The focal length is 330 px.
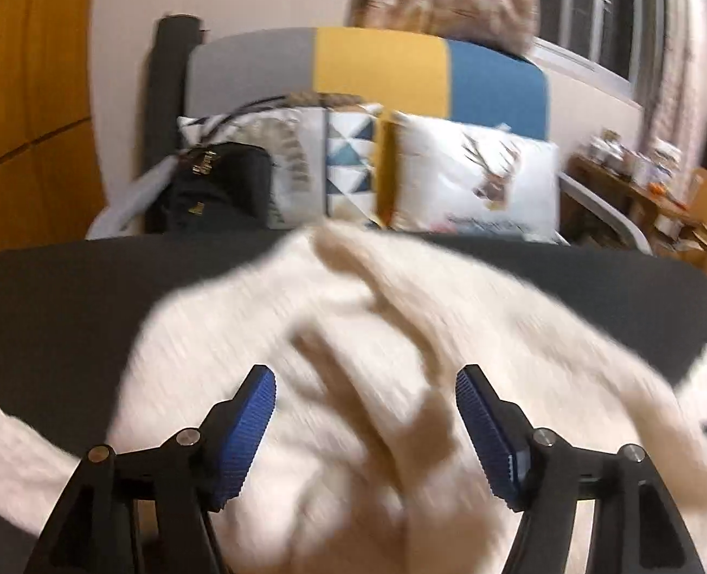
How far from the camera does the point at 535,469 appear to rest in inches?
2.61

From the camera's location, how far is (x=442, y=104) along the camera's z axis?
0.812m

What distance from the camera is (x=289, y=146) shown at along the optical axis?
0.717m

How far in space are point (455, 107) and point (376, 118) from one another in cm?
25.9

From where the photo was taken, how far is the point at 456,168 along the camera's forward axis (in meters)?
0.772

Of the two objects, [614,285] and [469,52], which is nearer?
[614,285]

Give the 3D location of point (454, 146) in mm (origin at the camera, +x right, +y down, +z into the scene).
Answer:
(251, -354, 765)

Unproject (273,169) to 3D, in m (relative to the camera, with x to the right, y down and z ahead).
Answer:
(-0.186, -0.270, 0.731)

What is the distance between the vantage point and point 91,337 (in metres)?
0.254

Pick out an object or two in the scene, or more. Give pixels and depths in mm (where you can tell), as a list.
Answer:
- deer cushion (483, 178): 779 mm
- wooden wardrobe (11, 85)
- cluttered desk (656, 194)
- black bag (217, 183): 657 mm
- black table (60, 302)
- cream knitted sweater (380, 367)

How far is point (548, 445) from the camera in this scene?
70 mm

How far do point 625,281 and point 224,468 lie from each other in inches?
21.03

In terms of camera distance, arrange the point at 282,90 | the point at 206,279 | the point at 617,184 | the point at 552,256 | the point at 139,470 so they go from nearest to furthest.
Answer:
the point at 139,470, the point at 206,279, the point at 552,256, the point at 282,90, the point at 617,184

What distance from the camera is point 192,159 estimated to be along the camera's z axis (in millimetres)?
681

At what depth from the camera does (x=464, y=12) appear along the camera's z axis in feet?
2.373

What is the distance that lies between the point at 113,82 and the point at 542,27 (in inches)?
67.83

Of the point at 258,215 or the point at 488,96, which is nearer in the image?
the point at 258,215

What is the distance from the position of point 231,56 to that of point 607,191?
1.487m
